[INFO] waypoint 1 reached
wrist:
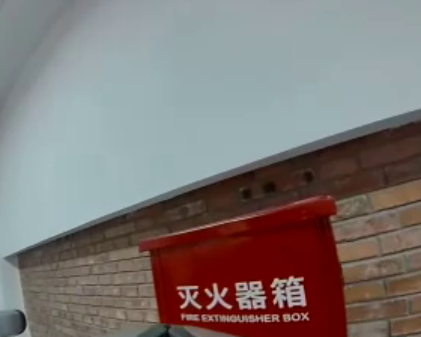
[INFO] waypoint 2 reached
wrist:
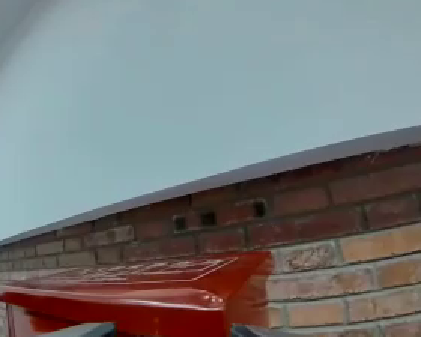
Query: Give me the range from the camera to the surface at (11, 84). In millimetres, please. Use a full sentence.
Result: From where the picture was taken, the surface at (11, 84) is about 1016 mm away.
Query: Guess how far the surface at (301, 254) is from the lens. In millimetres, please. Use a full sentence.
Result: The distance between the lens and the surface at (301, 254) is 430 mm.
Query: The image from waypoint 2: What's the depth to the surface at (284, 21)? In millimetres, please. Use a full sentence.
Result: Judging by eye, the surface at (284, 21) is 426 mm from the camera.
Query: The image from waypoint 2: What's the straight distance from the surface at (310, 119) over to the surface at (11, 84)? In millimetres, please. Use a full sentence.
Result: Measured point to point, the surface at (310, 119) and the surface at (11, 84) are 1517 mm apart.
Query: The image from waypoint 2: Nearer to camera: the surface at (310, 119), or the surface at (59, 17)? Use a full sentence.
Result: Checking the surface at (310, 119) against the surface at (59, 17), the one with less depth is the surface at (310, 119).
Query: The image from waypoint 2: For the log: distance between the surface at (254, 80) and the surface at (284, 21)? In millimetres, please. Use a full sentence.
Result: As the crow flies, the surface at (254, 80) to the surface at (284, 21) is 149 mm.
